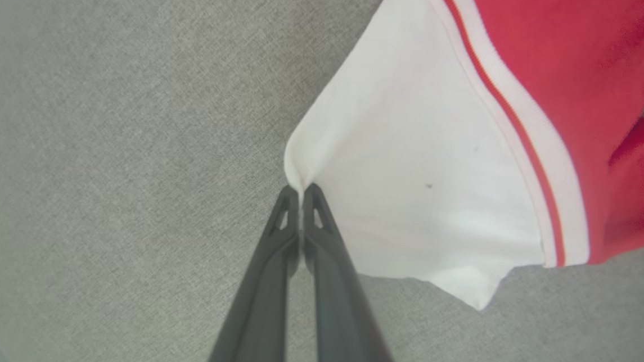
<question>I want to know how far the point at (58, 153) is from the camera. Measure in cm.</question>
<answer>Close to 17 cm.</answer>
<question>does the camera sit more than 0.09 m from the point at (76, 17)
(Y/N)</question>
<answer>Y</answer>
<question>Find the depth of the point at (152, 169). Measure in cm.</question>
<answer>16 cm from the camera.</answer>
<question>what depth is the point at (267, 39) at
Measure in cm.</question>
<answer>Approximately 14 cm.</answer>
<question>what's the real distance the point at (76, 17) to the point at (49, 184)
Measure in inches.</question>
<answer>~4 in</answer>
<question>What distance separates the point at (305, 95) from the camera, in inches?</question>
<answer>Depth: 6 in.</answer>
